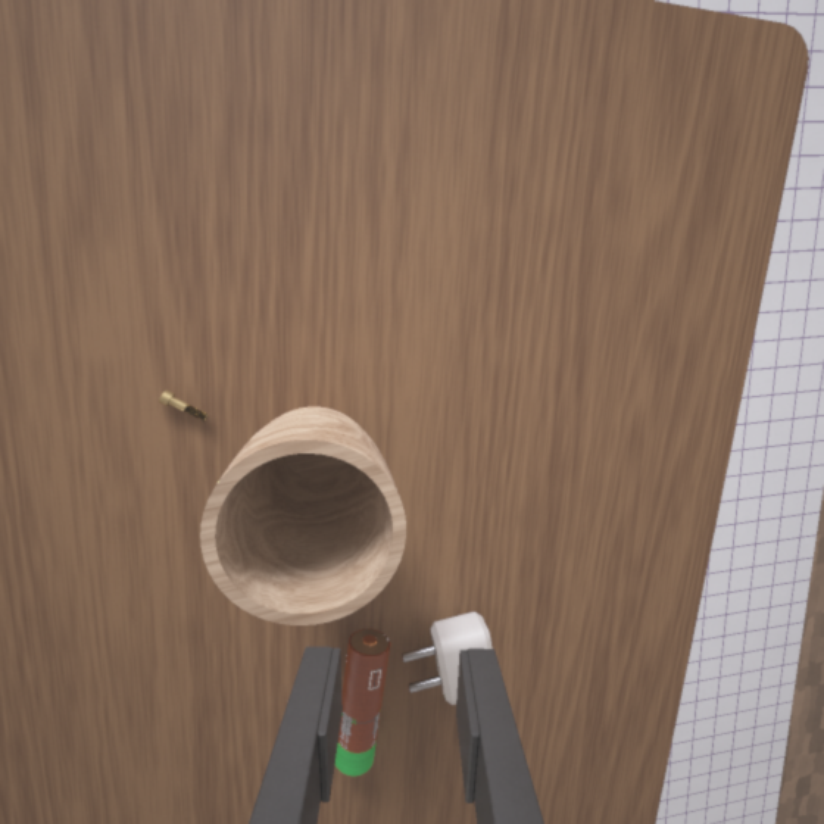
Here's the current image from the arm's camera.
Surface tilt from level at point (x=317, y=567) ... 87°
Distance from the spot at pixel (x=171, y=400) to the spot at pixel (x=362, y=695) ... 17cm
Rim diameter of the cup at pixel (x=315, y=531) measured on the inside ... 5cm
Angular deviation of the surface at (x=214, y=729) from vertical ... 90°
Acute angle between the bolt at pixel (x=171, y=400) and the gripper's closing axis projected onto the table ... 30°
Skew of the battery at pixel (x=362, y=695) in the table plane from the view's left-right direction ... 82°
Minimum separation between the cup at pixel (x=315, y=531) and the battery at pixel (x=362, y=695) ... 8cm
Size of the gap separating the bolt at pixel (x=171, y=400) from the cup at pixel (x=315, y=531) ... 3cm
